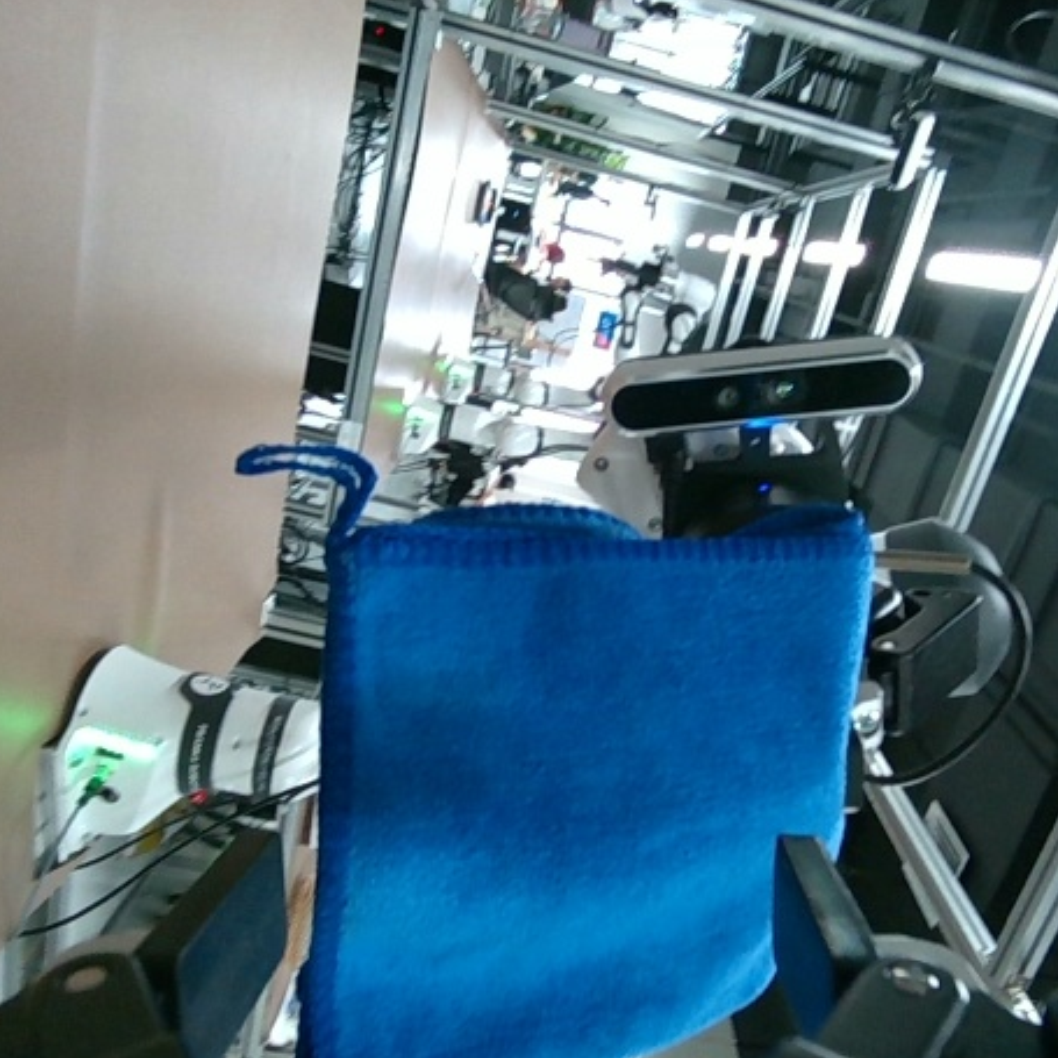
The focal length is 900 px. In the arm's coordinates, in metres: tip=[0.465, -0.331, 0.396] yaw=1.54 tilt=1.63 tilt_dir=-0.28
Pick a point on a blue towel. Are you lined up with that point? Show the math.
Blue towel: pixel (582, 719)
Going straight down, the gripper lands at: (501, 889)
Offset right in the picture ≈ 0.029 m
Offset up in the picture ≈ -0.014 m (measured parallel to the ground, though from here the point appears above the landing spot)
Picture right, in the arm's axes = (cos(yaw), sin(yaw)) = (cos(1.54), sin(1.54)) = (0.031, 1.000)
Picture up, in the arm's axes = (-sin(yaw), cos(yaw)) = (-1.000, 0.031)
Move = offset right × picture right + offset up × picture up = 0.029 × (0.031, 1.000) + (-0.014) × (-1.000, 0.031) = (0.015, 0.029) m
Target = tip + move = (0.465, -0.331) + (0.015, 0.029) = (0.480, -0.302) m
Distance to move = √(0.015² + 0.029²) = 0.033 m
Lined up (within 0.02 m)? 0.033 ≥ 0.02, so no
